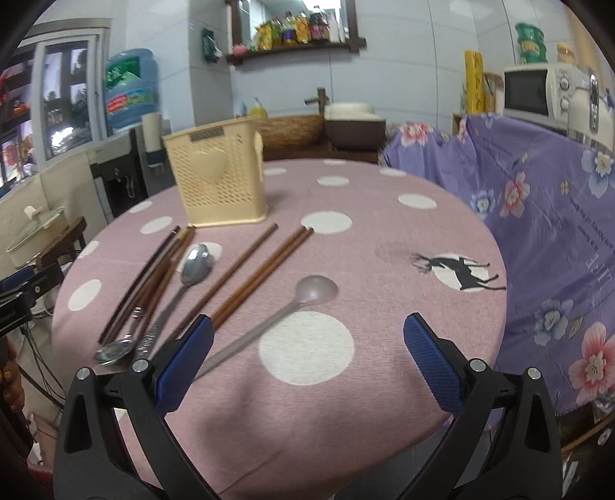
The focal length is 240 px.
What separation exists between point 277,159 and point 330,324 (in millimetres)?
820

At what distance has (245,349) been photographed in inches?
6.53

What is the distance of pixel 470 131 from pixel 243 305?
1.187m

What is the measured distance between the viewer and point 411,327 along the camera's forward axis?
10.0cm

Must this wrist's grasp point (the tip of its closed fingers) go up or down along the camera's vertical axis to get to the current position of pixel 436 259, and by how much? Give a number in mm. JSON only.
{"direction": "up", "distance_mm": 24}

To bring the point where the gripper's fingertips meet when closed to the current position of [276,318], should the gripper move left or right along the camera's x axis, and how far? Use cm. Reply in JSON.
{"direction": "left", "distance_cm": 2.8}

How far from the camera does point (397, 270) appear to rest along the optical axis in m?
0.233

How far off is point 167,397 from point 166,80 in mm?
1295

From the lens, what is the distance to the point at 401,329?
17.1 cm

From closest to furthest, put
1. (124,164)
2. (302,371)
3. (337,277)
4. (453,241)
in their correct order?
(302,371)
(337,277)
(453,241)
(124,164)

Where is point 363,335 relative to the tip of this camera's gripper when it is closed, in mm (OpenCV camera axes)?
(42, 31, 41)

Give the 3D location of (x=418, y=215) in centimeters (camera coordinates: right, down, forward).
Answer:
(17.4, -5.2, 34.2)

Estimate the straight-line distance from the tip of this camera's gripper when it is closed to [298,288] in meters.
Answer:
0.094

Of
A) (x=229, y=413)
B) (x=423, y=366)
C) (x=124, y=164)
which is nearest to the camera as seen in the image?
(x=423, y=366)

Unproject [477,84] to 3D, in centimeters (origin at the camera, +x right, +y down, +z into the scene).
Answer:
(81.6, -78.8, 70.0)

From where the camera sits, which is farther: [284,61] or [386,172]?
[284,61]

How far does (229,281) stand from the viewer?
0.237 metres

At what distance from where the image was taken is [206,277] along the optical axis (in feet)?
0.799

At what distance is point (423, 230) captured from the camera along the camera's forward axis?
30.0 centimetres

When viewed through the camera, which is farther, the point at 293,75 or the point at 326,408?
the point at 293,75

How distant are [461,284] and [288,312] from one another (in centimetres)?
17.5

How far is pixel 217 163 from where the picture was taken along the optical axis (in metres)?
0.297

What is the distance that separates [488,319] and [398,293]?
0.093m

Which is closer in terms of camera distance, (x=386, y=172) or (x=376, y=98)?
(x=386, y=172)

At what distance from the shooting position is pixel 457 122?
974mm

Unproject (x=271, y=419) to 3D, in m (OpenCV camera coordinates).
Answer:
(-0.023, 0.106, 0.118)

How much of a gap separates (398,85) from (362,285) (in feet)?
4.169
